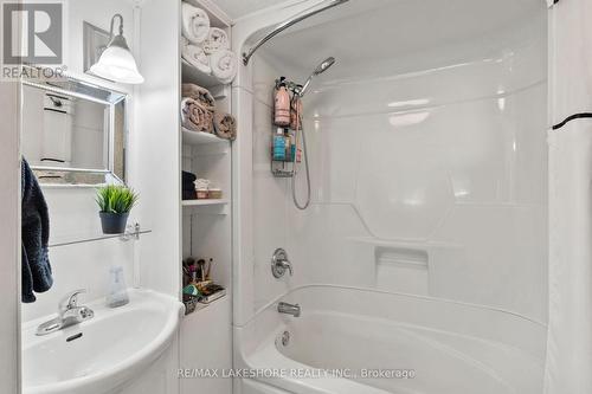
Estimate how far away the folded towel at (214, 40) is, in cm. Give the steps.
Edge pixels: (202, 46), (230, 46)
True size ≈ 14.2 cm
Size in pixels = 230 − 202 = 28 px
Focal length ≈ 280 px
Distance from the camera = focal length × true size / size in pixels = 280 × 14.2 / 28 = 142.0 cm
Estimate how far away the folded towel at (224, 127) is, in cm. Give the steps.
Edge pixels: (224, 112), (225, 139)
True size ≈ 14.2 cm
Size in pixels = √((225 − 224)² + (139 − 112)²) = 27 px
Distance from the camera = focal length × true size / size in pixels = 280 × 14.2 / 27 = 147.3 cm
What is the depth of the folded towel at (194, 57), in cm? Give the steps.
Edge pixels: (181, 37), (210, 73)
True size ≈ 22.2 cm
Size in pixels = √((210 − 181)² + (73 − 37)²) = 46 px
Distance from the camera = focal length × true size / size in pixels = 280 × 22.2 / 46 = 135.1 cm
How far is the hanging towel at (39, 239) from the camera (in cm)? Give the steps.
Edge pixels: (26, 160), (26, 303)
True size ≈ 37.6 cm
Size in pixels = 303 − 160 = 143 px
Distance from the camera = focal length × true size / size in pixels = 280 × 37.6 / 143 = 73.6 cm
